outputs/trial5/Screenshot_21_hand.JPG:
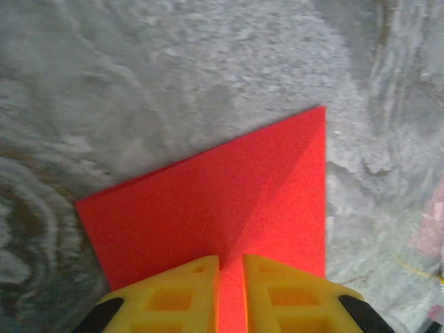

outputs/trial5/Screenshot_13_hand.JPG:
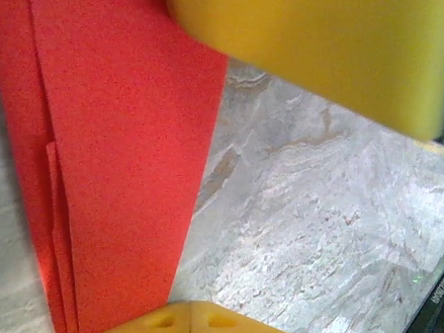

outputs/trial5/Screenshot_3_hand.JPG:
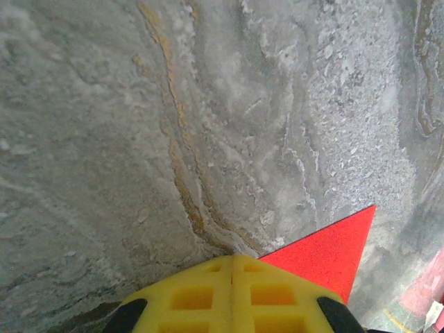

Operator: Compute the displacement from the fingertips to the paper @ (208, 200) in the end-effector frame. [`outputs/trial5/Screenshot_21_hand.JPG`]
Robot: 0.7 centimeters to the left, 2.4 centimeters up and 0.6 centimeters forward
